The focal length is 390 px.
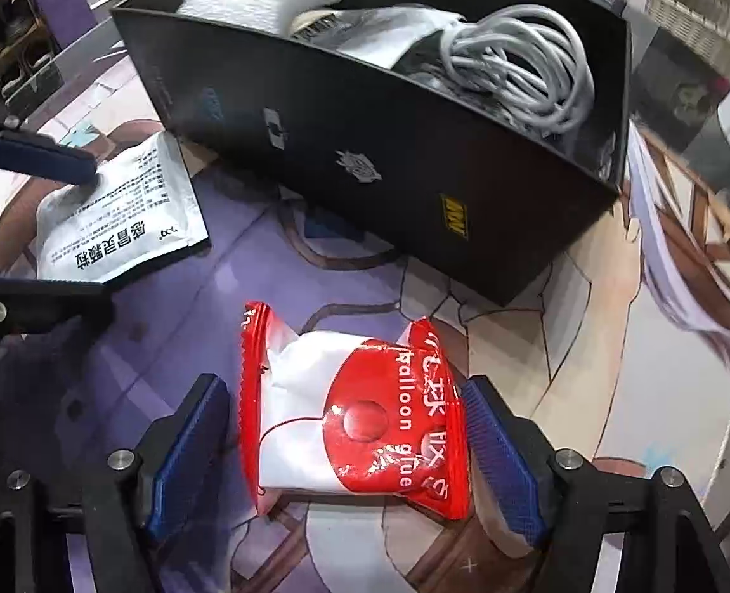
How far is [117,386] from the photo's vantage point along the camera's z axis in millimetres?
125

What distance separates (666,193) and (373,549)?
0.234 metres

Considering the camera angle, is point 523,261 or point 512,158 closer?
point 512,158

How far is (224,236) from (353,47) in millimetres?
89

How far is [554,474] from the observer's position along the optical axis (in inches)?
2.84

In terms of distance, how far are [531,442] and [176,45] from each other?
164mm

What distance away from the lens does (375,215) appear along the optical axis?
141 mm

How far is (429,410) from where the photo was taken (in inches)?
4.24

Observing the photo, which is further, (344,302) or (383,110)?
(344,302)

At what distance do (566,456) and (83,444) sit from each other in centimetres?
16.3

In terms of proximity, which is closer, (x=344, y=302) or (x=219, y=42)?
(x=219, y=42)

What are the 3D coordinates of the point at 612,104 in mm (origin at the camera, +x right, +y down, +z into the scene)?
(84, -62, 99)

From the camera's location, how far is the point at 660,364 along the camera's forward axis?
0.454ft

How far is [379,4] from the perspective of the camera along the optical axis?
6.55 inches

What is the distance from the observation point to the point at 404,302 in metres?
0.143

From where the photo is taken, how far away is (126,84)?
18.3 cm

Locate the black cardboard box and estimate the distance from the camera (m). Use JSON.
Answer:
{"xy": [389, 150], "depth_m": 0.108}

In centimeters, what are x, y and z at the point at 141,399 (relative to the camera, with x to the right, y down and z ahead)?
(-8.3, 3.9, 12.4)
